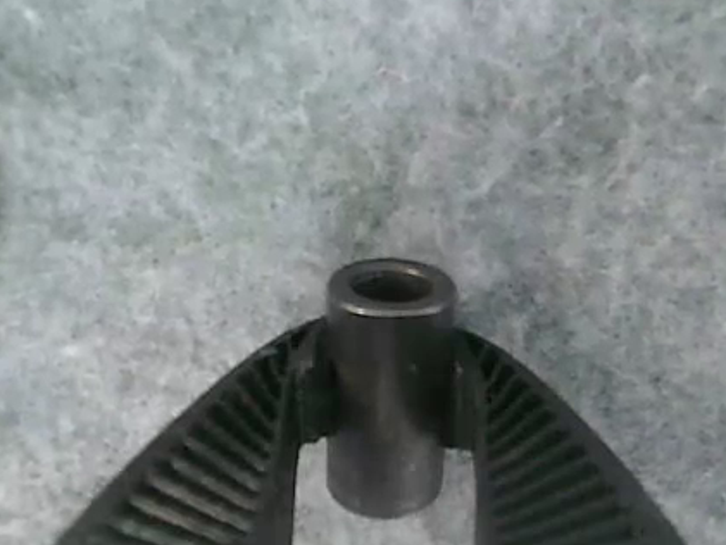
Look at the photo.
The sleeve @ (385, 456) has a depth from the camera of 11.6 centimetres.
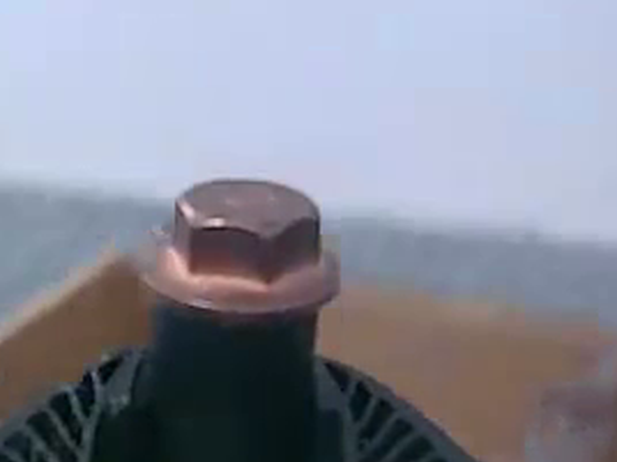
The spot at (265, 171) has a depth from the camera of 44.3 centimetres.
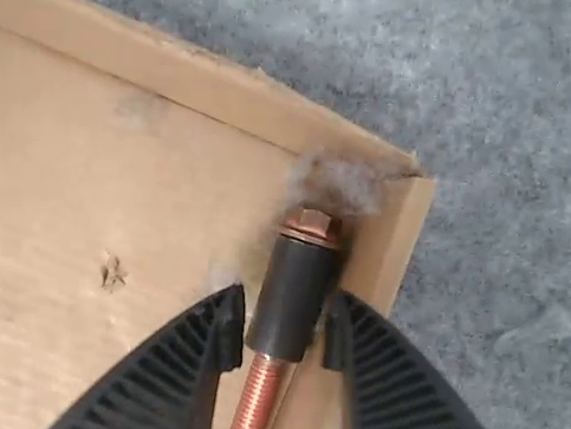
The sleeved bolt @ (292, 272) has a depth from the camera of 16.1 centimetres.
